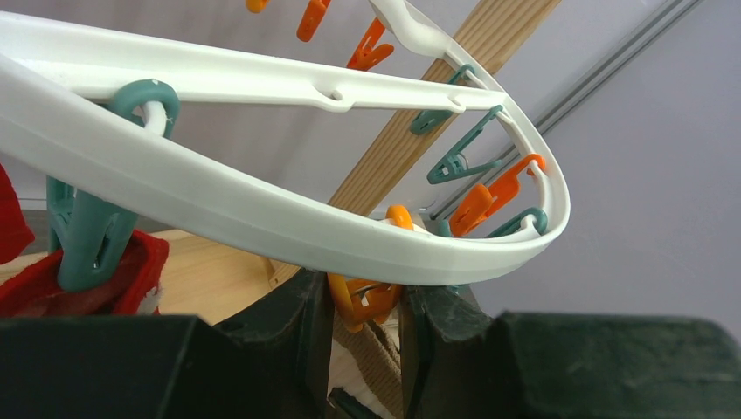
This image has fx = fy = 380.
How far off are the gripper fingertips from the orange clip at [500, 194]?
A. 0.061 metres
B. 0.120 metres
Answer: B. 0.120 metres
